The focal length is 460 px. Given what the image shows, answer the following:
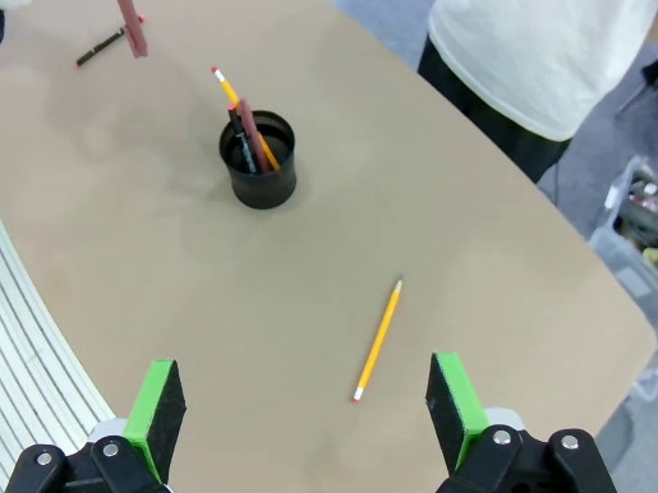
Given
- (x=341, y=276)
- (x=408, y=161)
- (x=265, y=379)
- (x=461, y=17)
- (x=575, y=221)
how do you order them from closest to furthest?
(x=265, y=379) → (x=341, y=276) → (x=408, y=161) → (x=461, y=17) → (x=575, y=221)

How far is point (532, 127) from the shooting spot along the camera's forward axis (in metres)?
0.75

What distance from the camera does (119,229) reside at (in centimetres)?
55.2

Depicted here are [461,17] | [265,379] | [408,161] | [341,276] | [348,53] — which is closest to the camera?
[265,379]

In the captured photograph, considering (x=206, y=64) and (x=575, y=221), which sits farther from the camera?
(x=575, y=221)

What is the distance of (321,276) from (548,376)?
31.2cm

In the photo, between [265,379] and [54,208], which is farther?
[54,208]

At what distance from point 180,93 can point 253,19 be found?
0.17 metres

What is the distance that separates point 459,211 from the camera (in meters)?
0.58

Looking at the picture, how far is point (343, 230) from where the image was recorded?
0.56 meters

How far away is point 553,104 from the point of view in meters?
0.69

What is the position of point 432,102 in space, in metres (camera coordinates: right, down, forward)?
(0.147, -0.201, 0.624)

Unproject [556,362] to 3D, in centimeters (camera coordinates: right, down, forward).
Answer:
(28.8, 14.5, 52.8)

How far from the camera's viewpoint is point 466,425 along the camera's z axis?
0.336 feet

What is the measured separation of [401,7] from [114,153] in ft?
5.62

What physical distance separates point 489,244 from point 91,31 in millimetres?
698

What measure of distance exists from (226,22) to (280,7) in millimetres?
89

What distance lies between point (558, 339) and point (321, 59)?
1.649ft

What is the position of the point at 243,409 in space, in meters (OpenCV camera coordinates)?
(-0.095, 0.185, 0.499)

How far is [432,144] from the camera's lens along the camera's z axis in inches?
23.79

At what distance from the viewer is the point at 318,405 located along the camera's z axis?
19.86 inches

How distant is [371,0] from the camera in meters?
1.87

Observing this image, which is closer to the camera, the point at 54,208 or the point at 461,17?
the point at 54,208
